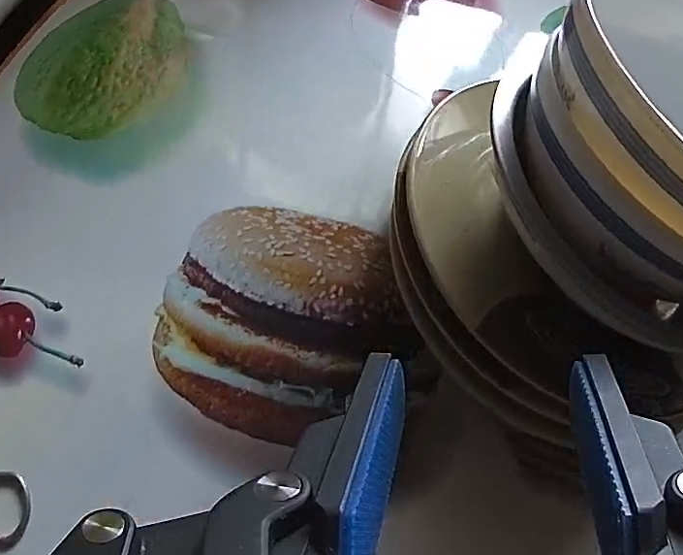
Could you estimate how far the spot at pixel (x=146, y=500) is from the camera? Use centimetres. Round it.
about 16 centimetres

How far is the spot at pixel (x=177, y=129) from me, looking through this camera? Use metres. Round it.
about 0.22 metres

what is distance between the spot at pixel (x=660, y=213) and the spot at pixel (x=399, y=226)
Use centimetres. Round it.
about 8 centimetres

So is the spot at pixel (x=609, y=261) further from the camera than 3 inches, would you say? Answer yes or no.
yes

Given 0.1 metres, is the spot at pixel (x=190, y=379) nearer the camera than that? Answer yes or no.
no

